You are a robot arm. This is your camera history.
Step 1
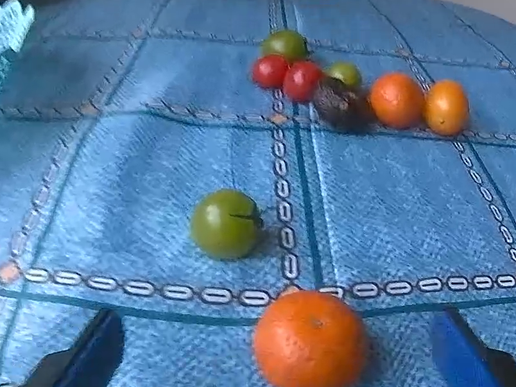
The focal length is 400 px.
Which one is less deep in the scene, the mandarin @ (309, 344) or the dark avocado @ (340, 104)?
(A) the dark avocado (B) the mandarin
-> (B) the mandarin
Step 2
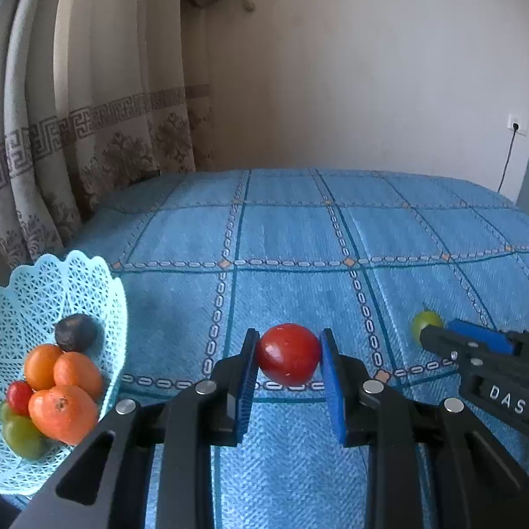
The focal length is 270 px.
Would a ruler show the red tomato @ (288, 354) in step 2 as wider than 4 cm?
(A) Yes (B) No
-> (B) No
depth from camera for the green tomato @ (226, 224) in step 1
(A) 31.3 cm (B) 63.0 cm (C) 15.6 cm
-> (C) 15.6 cm
